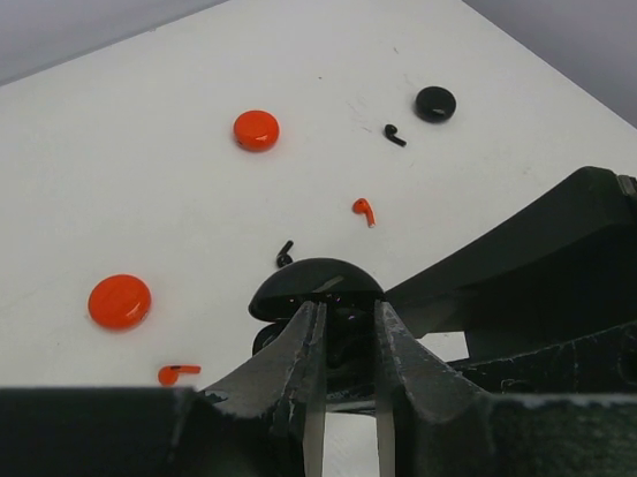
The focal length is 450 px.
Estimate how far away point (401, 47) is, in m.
0.599
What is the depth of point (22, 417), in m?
0.033
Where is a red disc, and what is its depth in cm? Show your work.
Pixel: (121, 298)
Opposite edges: (89, 302), (150, 302)
Apparent size = 150 - 89 = 61 px
Actual size ≈ 4.8 cm
Depth = focal length × actual size / apparent size = 450 × 4.8 / 61 = 35.4 cm
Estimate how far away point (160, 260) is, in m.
0.417
